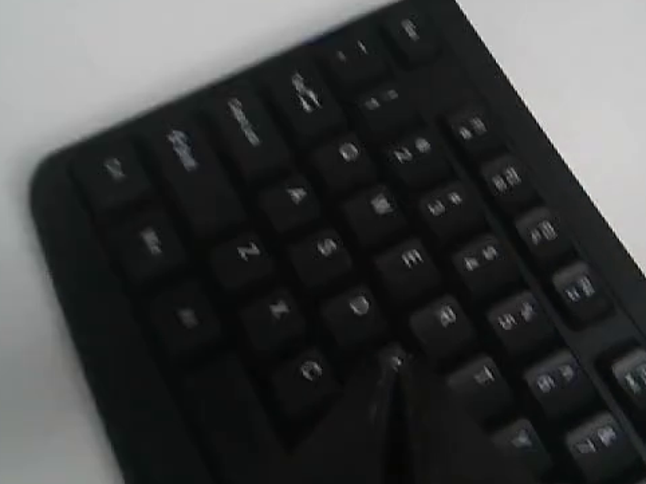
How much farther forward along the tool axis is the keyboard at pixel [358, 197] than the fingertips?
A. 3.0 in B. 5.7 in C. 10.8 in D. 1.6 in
A.
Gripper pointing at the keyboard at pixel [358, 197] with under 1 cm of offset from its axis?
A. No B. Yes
A.
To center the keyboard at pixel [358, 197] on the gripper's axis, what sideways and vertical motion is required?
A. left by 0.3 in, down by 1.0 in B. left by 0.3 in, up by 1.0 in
B.
